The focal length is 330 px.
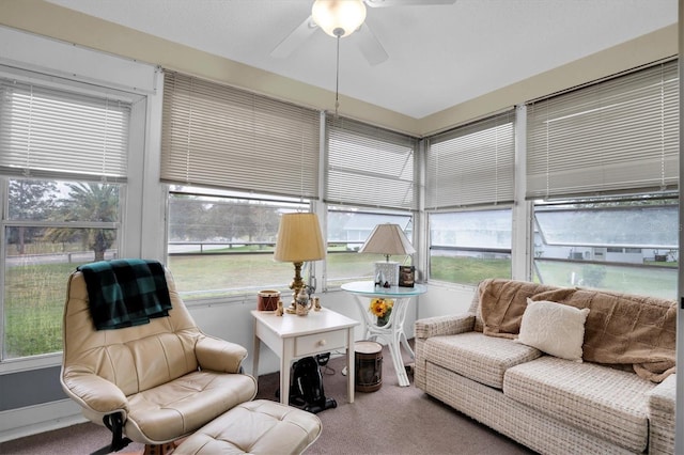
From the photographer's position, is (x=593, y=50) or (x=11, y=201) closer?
(x=11, y=201)

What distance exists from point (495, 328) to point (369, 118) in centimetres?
241

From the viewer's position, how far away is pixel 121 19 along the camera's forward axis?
2271 millimetres

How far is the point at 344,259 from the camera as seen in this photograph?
3.55m

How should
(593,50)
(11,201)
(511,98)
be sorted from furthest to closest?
(511,98) → (593,50) → (11,201)

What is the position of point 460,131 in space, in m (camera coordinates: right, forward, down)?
(1.31, 3.66, -1.06)

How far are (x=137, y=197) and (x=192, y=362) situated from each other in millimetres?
1260

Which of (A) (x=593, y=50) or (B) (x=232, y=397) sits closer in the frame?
(B) (x=232, y=397)

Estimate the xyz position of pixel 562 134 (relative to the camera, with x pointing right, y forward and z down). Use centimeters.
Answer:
(188, 281, -80)

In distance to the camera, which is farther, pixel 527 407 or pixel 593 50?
pixel 593 50

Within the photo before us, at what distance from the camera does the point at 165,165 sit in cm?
251

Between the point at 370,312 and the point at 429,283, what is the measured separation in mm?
1112

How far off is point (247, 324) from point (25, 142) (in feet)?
6.37

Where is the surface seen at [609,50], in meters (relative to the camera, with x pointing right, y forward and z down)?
(2.04, 2.53, -1.35)

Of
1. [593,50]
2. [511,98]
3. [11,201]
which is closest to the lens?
[11,201]

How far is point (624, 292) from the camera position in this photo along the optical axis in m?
2.46

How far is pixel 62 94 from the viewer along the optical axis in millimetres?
2191

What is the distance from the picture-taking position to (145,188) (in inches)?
95.7

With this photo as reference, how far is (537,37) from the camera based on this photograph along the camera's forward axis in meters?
2.40

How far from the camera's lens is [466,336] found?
8.46 feet

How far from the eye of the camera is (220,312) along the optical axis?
270 centimetres

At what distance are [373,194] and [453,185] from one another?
901 millimetres

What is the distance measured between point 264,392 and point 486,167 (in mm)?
2946
